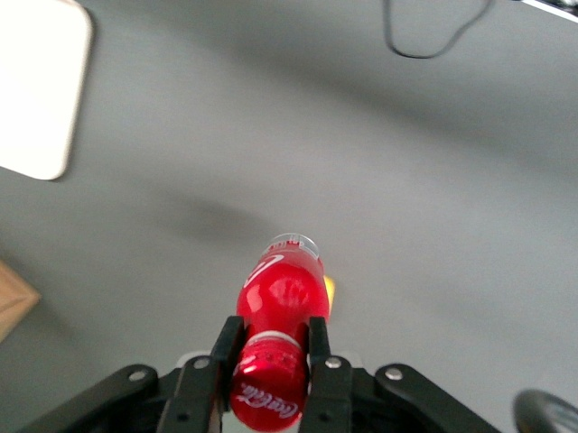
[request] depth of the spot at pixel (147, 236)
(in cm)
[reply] About 54.7 cm from the camera.
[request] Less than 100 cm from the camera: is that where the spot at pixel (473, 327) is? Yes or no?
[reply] Yes.
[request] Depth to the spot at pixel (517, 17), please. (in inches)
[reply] It's about 17.8 in away.
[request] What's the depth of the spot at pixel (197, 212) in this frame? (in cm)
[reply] Its depth is about 53.5 cm.
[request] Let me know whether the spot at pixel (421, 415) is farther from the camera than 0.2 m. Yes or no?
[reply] No.
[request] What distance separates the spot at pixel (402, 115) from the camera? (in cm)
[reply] It's about 48.9 cm away.
